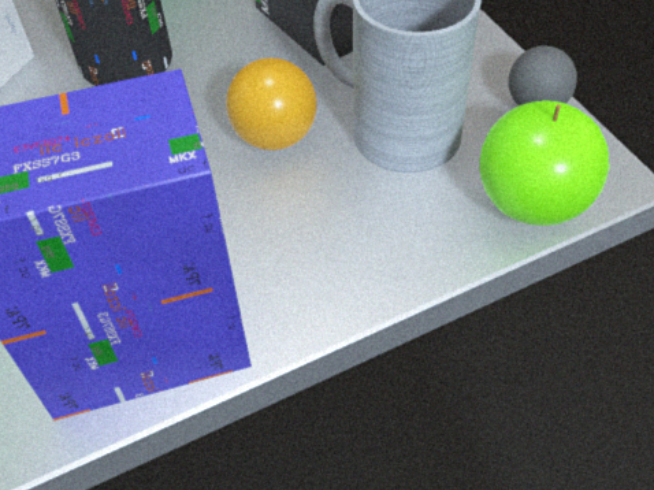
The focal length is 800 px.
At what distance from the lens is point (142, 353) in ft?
1.240

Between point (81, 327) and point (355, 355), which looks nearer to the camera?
point (81, 327)

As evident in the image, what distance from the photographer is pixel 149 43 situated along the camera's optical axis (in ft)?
1.760

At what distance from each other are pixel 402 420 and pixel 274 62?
0.898 m

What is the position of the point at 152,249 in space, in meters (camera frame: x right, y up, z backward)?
(-0.071, -0.002, -0.325)

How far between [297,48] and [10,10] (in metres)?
0.197

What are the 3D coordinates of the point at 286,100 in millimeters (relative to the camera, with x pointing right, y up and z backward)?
(-24, 86, -475)

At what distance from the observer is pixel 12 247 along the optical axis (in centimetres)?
30.1

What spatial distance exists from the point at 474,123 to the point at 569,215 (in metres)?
0.113

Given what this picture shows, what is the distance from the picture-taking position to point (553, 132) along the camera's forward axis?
0.426m

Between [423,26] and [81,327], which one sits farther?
[423,26]

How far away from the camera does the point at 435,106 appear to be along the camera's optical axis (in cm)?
46.0

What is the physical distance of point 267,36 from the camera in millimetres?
591

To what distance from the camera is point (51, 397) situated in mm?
383

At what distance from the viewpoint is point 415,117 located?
464 mm

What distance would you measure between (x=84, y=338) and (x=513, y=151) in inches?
9.46

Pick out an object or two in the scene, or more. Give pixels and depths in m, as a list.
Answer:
- mug (405, 66): 0.436 m
- box (90, 240): 0.311 m
- ball (542, 75): 0.498 m

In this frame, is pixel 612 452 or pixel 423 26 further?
pixel 612 452
